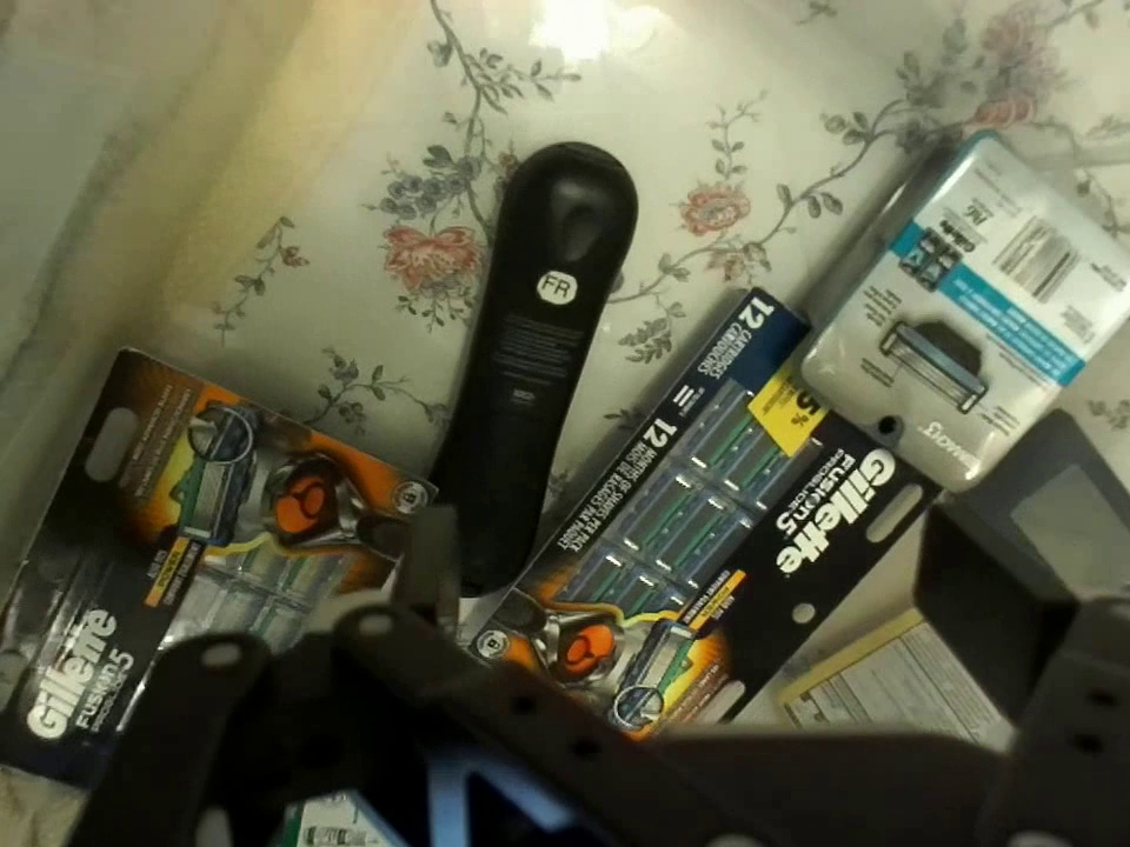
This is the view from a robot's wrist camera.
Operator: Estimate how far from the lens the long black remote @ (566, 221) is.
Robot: ~31 cm.
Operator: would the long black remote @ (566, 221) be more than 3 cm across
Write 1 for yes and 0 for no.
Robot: 1
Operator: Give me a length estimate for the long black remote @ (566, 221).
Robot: ~19 cm.
